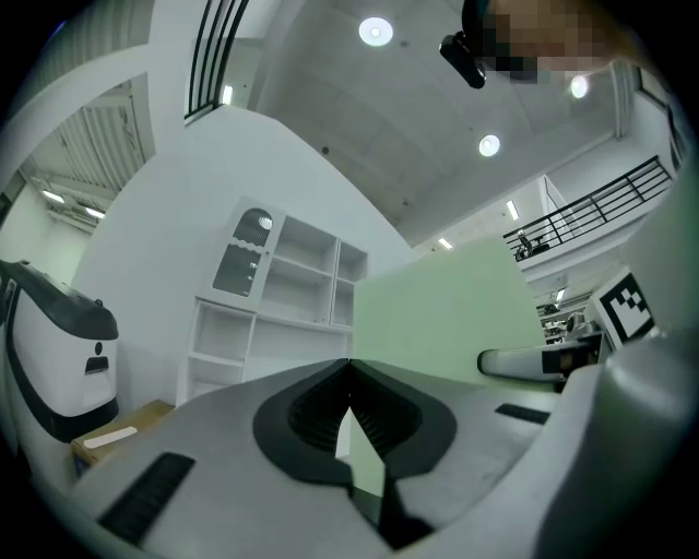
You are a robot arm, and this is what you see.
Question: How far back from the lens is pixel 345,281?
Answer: 1.084 m

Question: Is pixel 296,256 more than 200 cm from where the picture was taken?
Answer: No

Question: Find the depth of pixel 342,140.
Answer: 3.368 m

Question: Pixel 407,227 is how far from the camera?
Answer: 5.086 m

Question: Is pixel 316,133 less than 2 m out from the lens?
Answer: No

